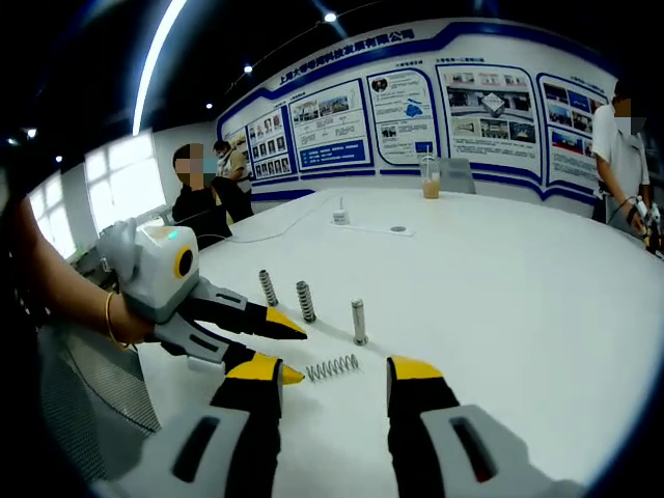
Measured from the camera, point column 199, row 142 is 3669 mm away.
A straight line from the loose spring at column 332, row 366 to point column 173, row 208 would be 1023 mm long.
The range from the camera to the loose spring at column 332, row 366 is 207 mm.
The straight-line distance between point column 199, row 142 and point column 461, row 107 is 4890 mm.
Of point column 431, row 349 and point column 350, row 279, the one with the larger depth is point column 350, row 279.
